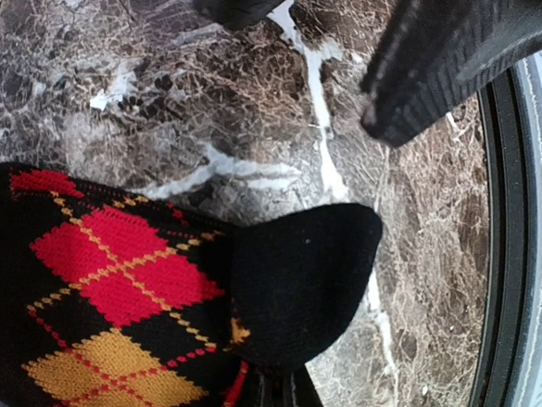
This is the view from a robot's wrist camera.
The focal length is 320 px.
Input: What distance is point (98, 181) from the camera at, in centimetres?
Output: The distance between the lens and point (98, 181) is 9.1 cm.
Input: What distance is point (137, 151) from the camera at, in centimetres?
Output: The distance between the lens and point (137, 151) is 9.4 cm.
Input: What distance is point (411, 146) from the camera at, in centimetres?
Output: The distance between the lens and point (411, 146) is 12.4 cm.
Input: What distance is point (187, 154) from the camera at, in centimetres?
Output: The distance between the lens and point (187, 154) is 9.9 cm.
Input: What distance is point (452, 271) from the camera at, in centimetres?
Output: The distance between the lens and point (452, 271) is 13.0 cm.
